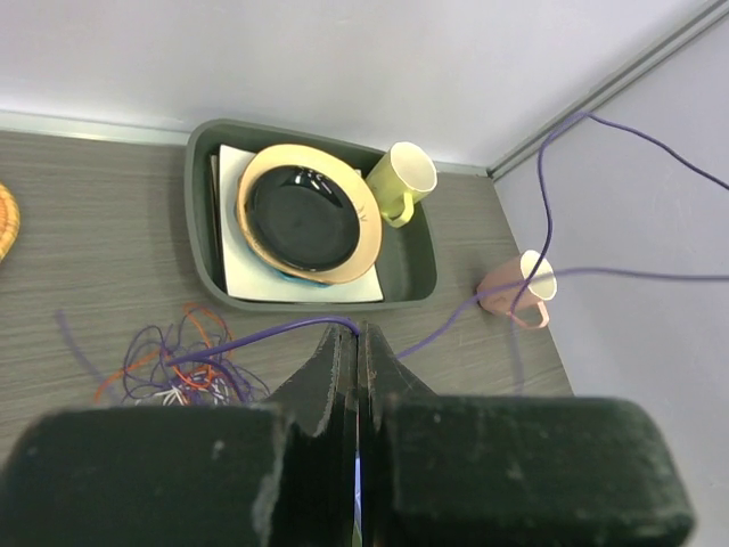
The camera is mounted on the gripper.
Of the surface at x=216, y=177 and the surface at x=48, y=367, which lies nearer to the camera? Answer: the surface at x=48, y=367
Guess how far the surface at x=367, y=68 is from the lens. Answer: 591 millimeters
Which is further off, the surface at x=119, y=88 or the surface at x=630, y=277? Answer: the surface at x=630, y=277
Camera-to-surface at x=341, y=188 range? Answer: 608 millimeters
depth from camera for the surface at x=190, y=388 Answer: 476 millimeters
